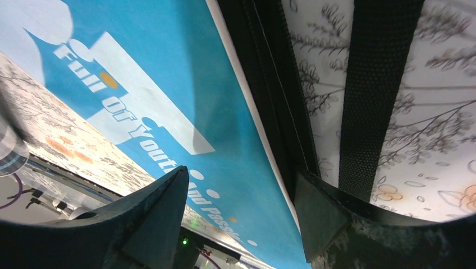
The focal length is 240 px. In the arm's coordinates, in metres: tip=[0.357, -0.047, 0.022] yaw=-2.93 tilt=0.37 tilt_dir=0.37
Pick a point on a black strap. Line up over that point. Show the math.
Black strap: at (385, 18)
Where the gripper would land: (240, 163)
Gap right in the image ≈ 0.044 m
Gap up in the image ≈ 0.092 m
Image right, in the arm's axes = (cos(yaw), sin(yaw)) = (cos(-2.93), sin(-2.93)) = (-0.978, -0.210)
Image up, in the arm's axes = (-sin(yaw), cos(yaw)) = (0.210, -0.978)
Move = gap right · image right + gap up · image up = 0.044 · (-0.978, -0.210) + 0.092 · (0.210, -0.978) = (-0.024, -0.099) m
New position = tip + move = (0.357, -0.047) + (-0.024, -0.099) = (0.333, -0.146) m
Distance to move = √((-0.024)² + (-0.099)²) = 0.102 m
Lined up before moving (within 0.02 m)? 0.102 ≥ 0.02, so no
